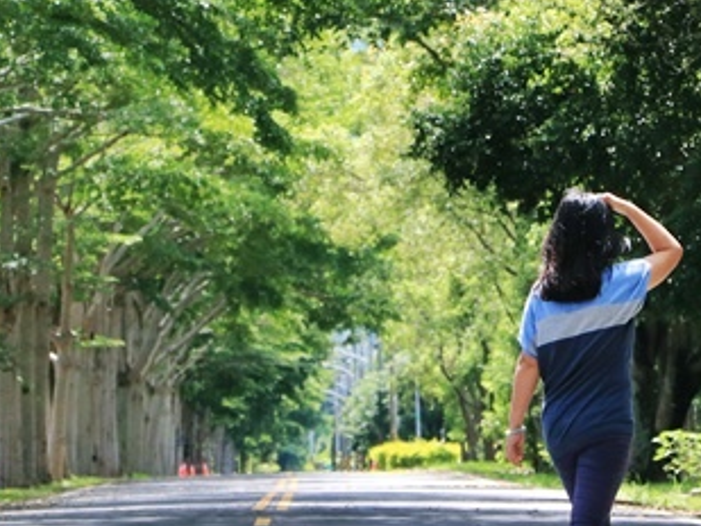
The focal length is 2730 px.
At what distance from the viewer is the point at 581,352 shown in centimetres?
1126

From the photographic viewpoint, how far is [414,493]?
138 ft

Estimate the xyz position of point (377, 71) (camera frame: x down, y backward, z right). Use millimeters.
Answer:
(-3377, -48112, 478)

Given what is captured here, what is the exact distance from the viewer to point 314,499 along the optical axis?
36.8m

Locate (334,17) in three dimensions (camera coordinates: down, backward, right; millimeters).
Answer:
(-2821, -31305, -183)

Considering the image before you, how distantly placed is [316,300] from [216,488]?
15718 mm

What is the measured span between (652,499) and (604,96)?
7.81 meters

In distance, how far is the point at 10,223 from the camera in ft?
169

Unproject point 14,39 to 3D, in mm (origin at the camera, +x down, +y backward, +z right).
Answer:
(-2436, -29911, -3654)

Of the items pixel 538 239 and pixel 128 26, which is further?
pixel 538 239

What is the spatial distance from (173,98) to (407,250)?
839 inches

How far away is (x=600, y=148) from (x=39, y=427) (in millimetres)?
24467

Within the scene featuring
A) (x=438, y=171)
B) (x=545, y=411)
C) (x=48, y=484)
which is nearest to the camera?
(x=545, y=411)

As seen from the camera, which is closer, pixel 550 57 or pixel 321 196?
pixel 550 57

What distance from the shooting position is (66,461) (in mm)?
64837

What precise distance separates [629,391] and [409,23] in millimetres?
30718

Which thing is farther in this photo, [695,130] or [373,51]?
[373,51]

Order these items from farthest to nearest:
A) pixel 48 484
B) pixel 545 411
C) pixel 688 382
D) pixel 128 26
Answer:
pixel 48 484, pixel 688 382, pixel 128 26, pixel 545 411

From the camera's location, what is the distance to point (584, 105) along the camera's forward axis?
32.5 meters

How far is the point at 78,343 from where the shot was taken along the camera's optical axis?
210ft

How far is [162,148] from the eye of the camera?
160ft

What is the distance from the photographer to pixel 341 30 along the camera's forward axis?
3882 cm

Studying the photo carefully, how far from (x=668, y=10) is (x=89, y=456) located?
45233 millimetres
